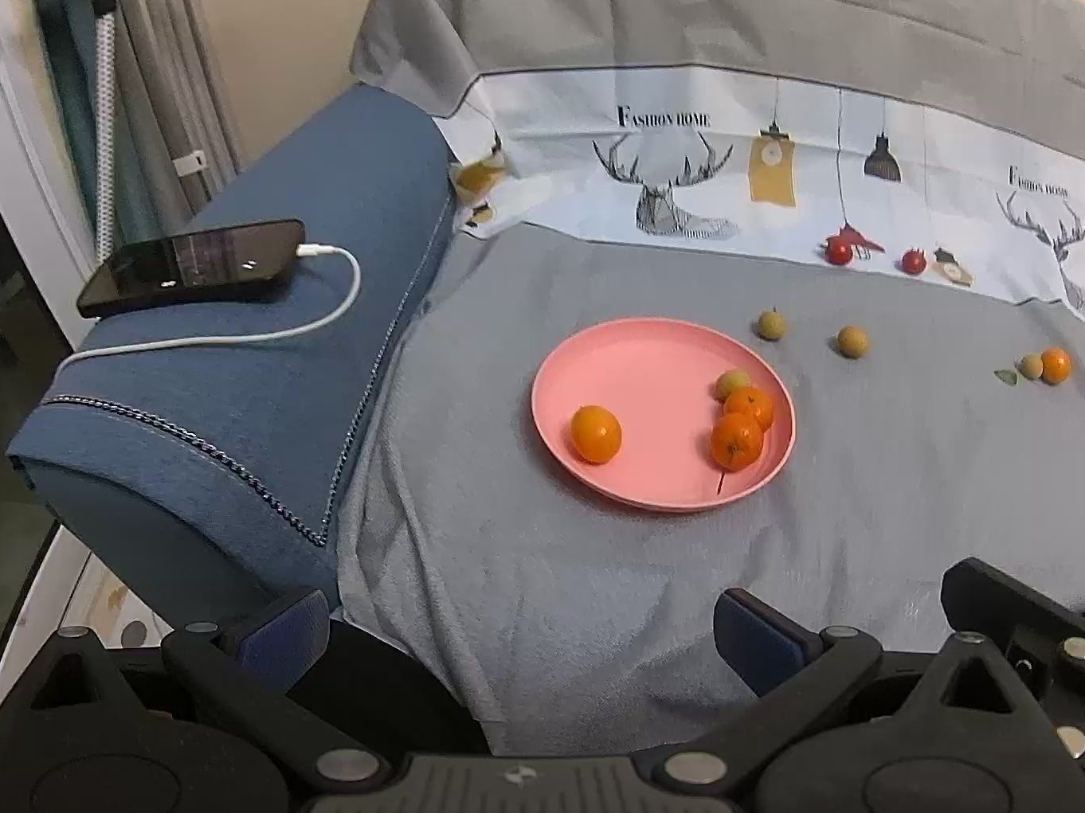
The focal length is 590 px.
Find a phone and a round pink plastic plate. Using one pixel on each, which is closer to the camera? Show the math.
Phone: at (246, 260), depth ≈ 33.3 cm
Round pink plastic plate: at (653, 372), depth ≈ 47.7 cm
Compare the depths: 33.3 < 47.7
Answer: phone
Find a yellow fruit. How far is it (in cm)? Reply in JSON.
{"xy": [852, 342], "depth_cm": 48.2}
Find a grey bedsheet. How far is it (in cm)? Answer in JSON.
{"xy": [561, 608], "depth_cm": 35.2}
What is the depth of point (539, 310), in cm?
54.7
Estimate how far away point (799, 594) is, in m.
0.342
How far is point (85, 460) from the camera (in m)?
0.241
